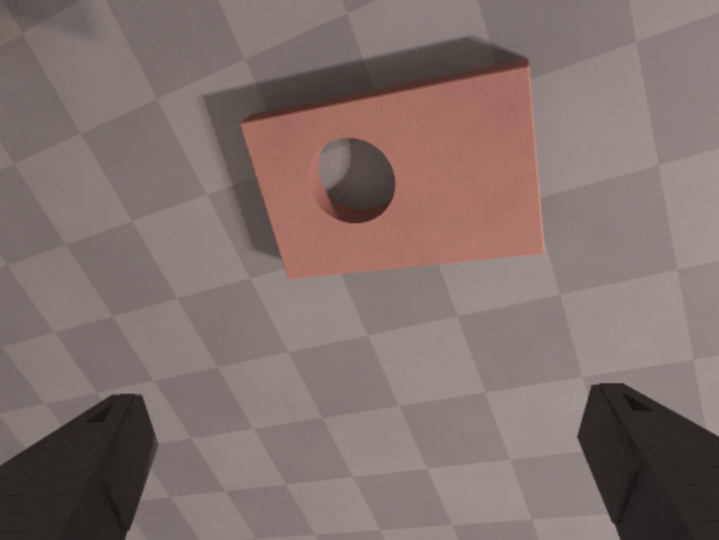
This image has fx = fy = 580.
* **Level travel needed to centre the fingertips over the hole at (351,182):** 3.0 centimeters
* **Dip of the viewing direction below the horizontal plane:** 59 degrees
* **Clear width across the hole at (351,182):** 3.3 centimeters
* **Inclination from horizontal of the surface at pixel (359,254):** 0 degrees
